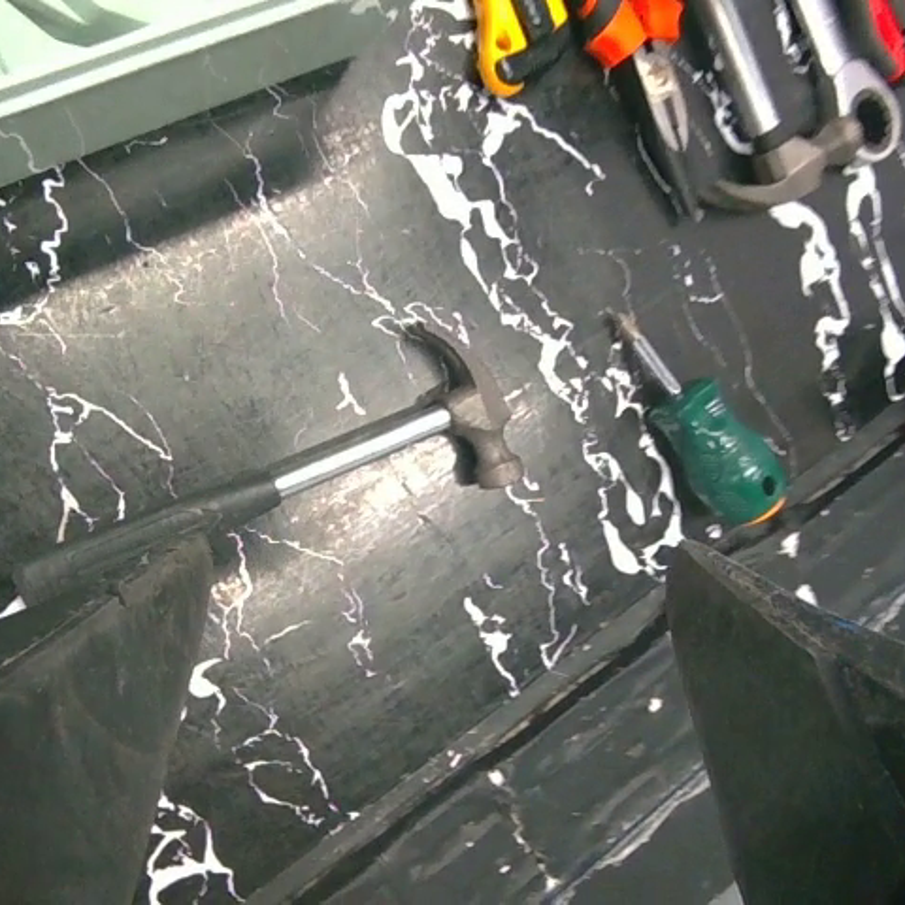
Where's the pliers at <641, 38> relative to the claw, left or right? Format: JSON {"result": "right"}
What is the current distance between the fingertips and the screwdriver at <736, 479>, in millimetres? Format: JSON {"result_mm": 202}
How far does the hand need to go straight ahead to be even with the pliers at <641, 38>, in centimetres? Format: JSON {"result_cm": 23.2}
